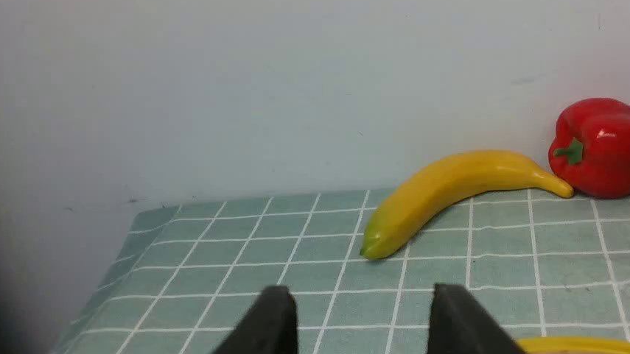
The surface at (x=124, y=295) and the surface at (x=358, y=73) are 10.1 in apart.
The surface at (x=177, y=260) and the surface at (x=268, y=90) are 6.4 in apart.
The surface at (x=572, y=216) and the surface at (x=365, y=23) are 8.8 in apart.
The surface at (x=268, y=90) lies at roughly 22.8 in from the camera.
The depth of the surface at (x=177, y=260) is 21.6 in.
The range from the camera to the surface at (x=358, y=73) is 22.0 in.
